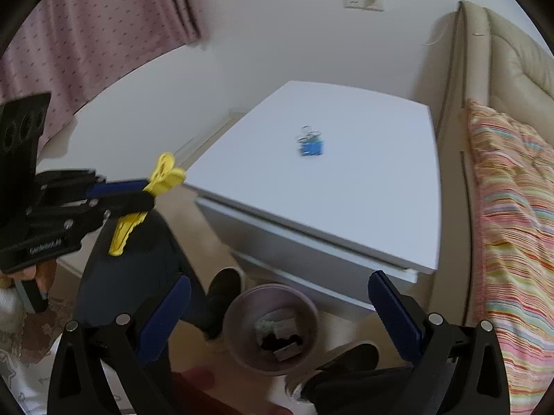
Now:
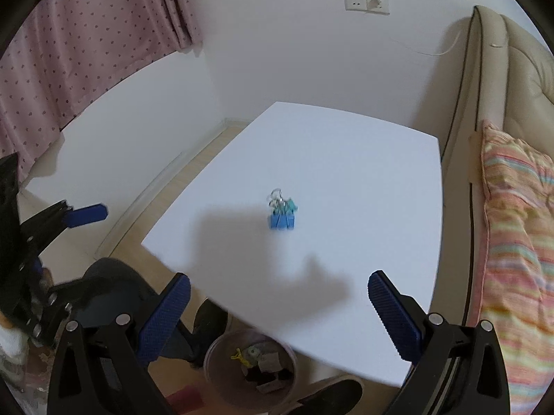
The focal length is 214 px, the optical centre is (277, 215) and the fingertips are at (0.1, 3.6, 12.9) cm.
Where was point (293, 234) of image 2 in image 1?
[322, 159]
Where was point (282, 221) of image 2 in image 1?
[312, 149]
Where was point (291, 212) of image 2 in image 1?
[319, 143]
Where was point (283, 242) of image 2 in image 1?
[314, 164]
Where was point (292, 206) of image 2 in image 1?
[320, 139]
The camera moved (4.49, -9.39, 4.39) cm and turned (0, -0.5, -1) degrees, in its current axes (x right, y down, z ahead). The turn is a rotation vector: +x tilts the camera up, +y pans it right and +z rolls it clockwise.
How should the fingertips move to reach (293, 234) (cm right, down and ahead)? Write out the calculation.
Match in image 1: (322, 159)
Lens distortion: small
Without the rotation = (322, 159) rotated by (0, 0.5, 1) degrees = (325, 160)
Parallax in y = 160 - 234 = -74 px
Pixels from centre = 160 - 215 = -55 px
Depth = (focal length * move down - pixels from centre * move ahead) / parallax = (214 * (-9.39) - (-55) * 4.39) / (-74) = (-2009.46 - (-241.45)) / (-74) = -1768.01 / (-74) = 23.9 cm
Right of the camera = (x - centre x) * depth / focal length = (293 - 277) * 23.9 / 214 = 1.8 cm
Down from the camera = (y - centre y) * depth / focal length = (234 - 215) * 23.9 / 214 = 2.1 cm
From the fingertips = (right, down, depth) - fingertips = (1.8, 2.1, 23.9) - (0.1, 3.6, 12.9) = (1.7, -1.5, 11.0) cm
If I closed now, would that point be between the fingertips? no
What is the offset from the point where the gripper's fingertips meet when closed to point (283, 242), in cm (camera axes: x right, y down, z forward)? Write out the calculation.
Match in image 1: (314, 164)
Lens distortion: small
Without the rotation = (314, 164) rotated by (0, 0.5, 1) degrees = (317, 165)
Parallax in y = 165 - 242 = -77 px
Pixels from centre = 165 - 215 = -50 px
Depth = (focal length * move down - pixels from centre * move ahead) / parallax = (214 * (-9.39) - (-50) * 4.39) / (-77) = (-2009.46 - (-219.5)) / (-77) = -1789.96 / (-77) = 23.2 cm
Right of the camera = (x - centre x) * depth / focal length = (283 - 277) * 23.2 / 214 = 0.7 cm
Down from the camera = (y - centre y) * depth / focal length = (242 - 215) * 23.2 / 214 = 2.9 cm
From the fingertips = (right, down, depth) - fingertips = (0.7, 2.9, 23.2) - (0.1, 3.6, 12.9) = (0.6, -0.7, 10.3) cm
If I closed now, would that point be between the fingertips? no
